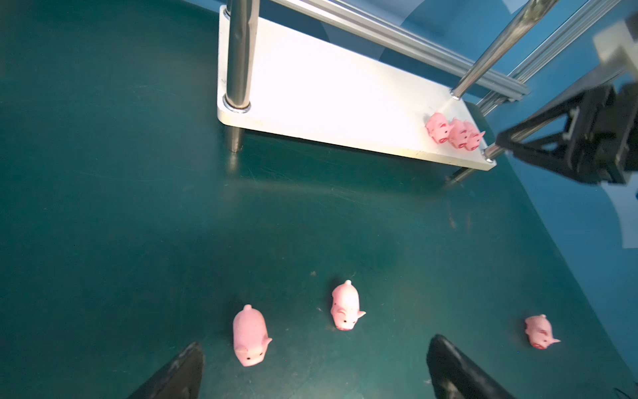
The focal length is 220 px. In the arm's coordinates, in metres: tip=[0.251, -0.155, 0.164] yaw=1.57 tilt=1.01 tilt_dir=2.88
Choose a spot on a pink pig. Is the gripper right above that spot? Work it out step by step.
Pink pig: at (251, 339)
Where the gripper would land: (257, 347)
Offset right in the image ≈ -0.006 m
Offset up in the image ≈ 0.006 m
Image right, in the arm's axes = (cos(yaw), sin(yaw)) = (cos(1.57), sin(1.57)) = (0.001, 1.000)
Image up, in the arm's axes = (-sin(yaw), cos(yaw)) = (-1.000, 0.001)
Move = offset right * image right + offset up * image up = -0.006 * (0.001, 1.000) + 0.006 * (-1.000, 0.001) = (-0.006, -0.006) m
New position = tip + move = (0.251, -0.155) + (-0.006, -0.006) = (0.245, -0.161) m
Length of the move = sqrt((-0.006)^2 + (-0.006)^2) = 0.008 m
Lined up (within 0.02 m)? 0.008 < 0.02, so yes
